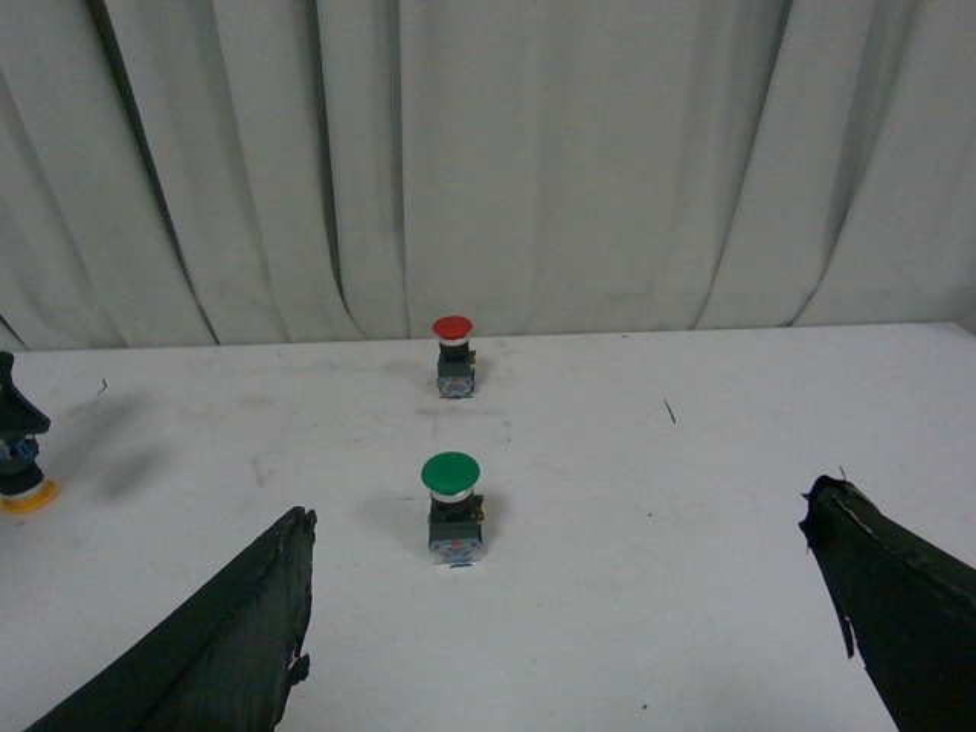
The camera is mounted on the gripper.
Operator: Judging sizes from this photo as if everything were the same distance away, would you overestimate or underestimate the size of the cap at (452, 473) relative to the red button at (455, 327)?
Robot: Overestimate
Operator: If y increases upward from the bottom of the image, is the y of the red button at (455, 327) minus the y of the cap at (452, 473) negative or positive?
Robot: Positive
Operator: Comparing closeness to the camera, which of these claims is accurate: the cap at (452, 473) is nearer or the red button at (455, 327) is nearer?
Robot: The cap is nearer
